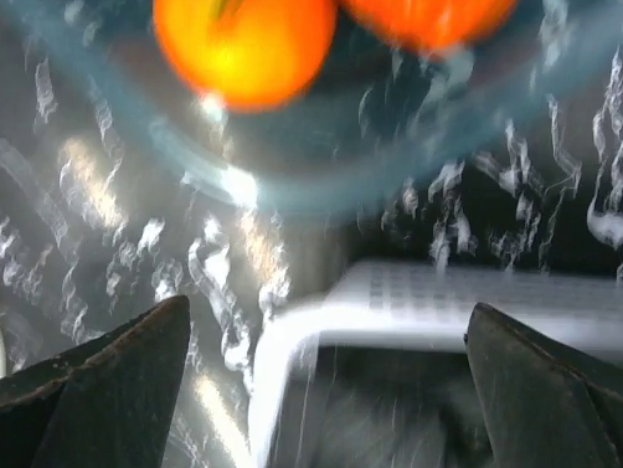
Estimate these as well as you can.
For this image, determine the depth of pixel (x=528, y=56).
[A] 24.2 centimeters [B] 45.5 centimeters
[A]
For this image, determine the depth of the fake food seen at (x=245, y=19).
[A] 18.3 centimeters [B] 36.7 centimeters
[A]
For this image, determine the depth of the blue tub seen at (x=336, y=179).
[A] 28.7 centimeters [B] 13.2 centimeters
[A]
For this image, determine the depth of pixel (x=66, y=437).
[A] 12.7 centimeters [B] 5.3 centimeters [C] 8.2 centimeters
[C]
For this image, determine the depth of pixel (x=200, y=385).
[A] 11.9 centimeters [B] 38.4 centimeters [C] 21.4 centimeters
[B]
